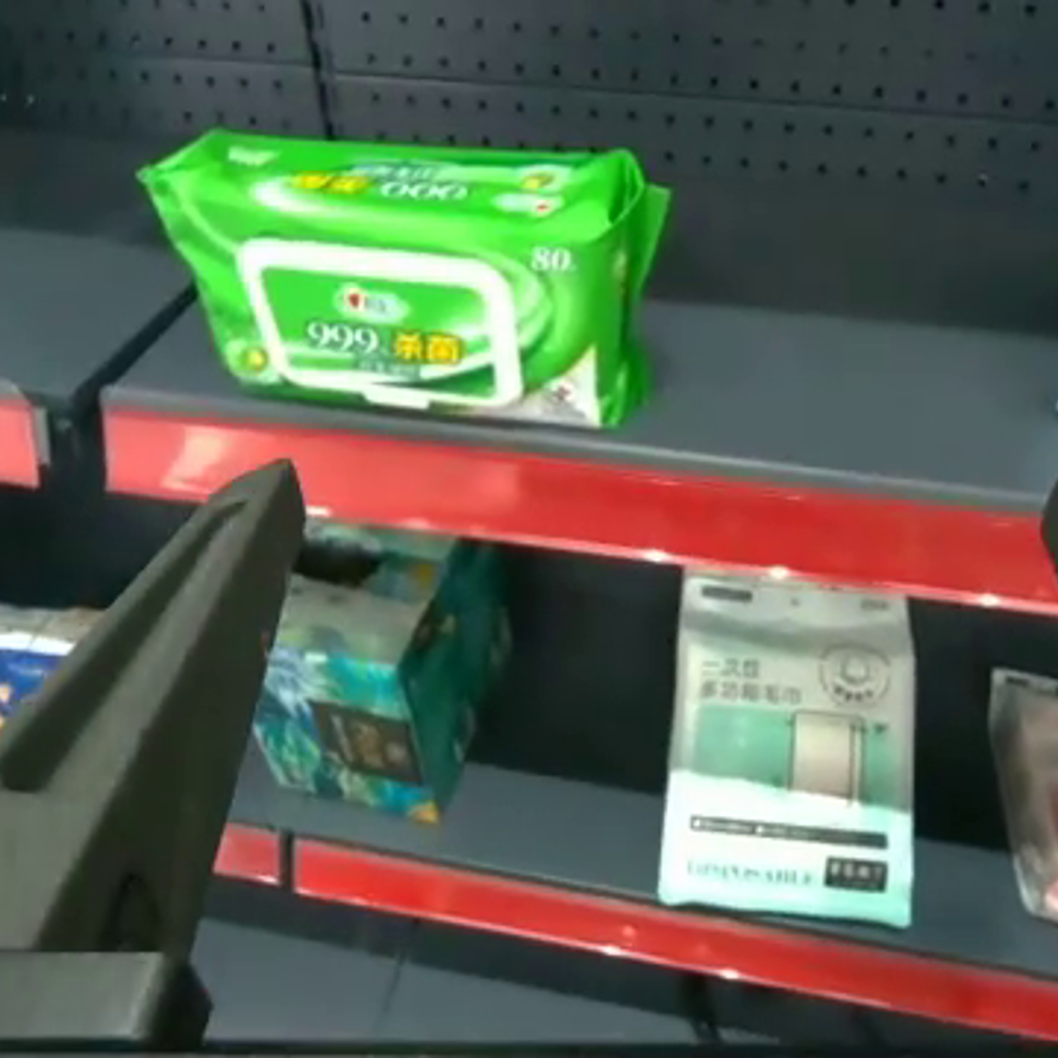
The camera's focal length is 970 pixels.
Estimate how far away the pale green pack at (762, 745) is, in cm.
68.8
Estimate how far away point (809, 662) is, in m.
0.722
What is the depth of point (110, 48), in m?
0.656
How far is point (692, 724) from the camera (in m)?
0.698
